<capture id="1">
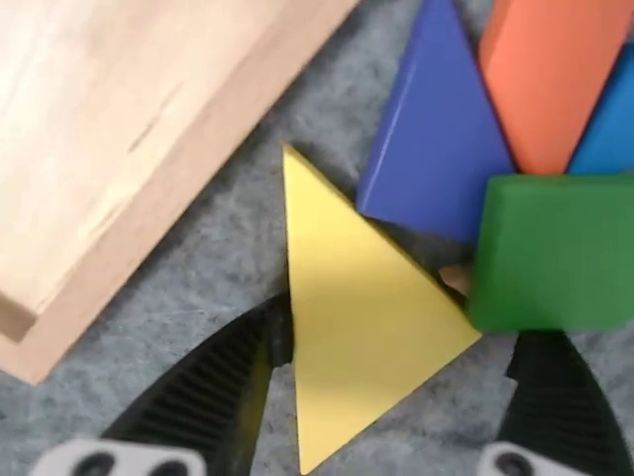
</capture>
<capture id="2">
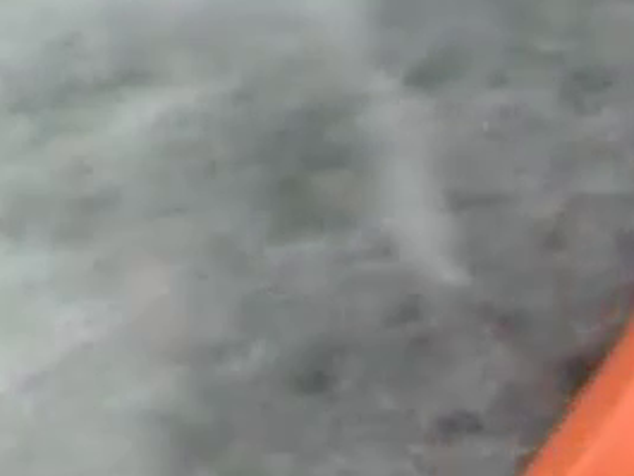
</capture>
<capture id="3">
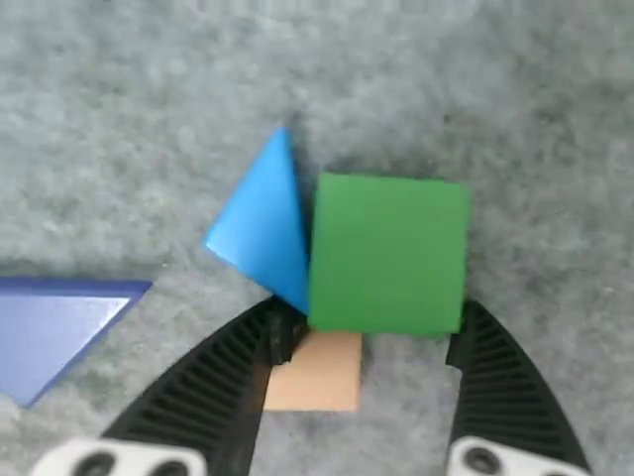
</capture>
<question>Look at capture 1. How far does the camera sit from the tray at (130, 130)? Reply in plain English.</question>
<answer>The tray at (130, 130) sits about 98 mm away.</answer>
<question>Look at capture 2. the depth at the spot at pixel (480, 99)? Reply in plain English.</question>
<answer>Approximately 114 mm.</answer>
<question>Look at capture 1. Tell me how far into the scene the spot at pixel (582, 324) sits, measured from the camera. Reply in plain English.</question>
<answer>Maybe 103 mm.</answer>
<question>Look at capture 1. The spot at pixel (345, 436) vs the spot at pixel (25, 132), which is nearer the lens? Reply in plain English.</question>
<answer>The spot at pixel (25, 132).</answer>
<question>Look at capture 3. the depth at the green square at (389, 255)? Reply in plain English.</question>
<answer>100 mm or so.</answer>
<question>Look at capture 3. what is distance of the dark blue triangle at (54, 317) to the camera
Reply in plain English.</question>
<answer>Close to 109 mm.</answer>
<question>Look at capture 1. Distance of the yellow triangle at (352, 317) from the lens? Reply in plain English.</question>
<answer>It's about 111 mm away.</answer>
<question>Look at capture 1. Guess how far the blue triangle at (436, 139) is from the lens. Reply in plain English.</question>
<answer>Roughly 94 mm.</answer>
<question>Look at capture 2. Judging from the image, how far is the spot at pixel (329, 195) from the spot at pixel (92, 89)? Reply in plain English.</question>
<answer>Straight line: 27 mm.</answer>
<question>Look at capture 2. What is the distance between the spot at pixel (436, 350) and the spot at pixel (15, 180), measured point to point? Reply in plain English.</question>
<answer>Best guess: 49 mm.</answer>
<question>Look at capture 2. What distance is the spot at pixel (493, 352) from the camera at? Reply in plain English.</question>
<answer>120 mm or so.</answer>
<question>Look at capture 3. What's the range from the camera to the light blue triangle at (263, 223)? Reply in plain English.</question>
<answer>Roughly 104 mm from the viewpoint.</answer>
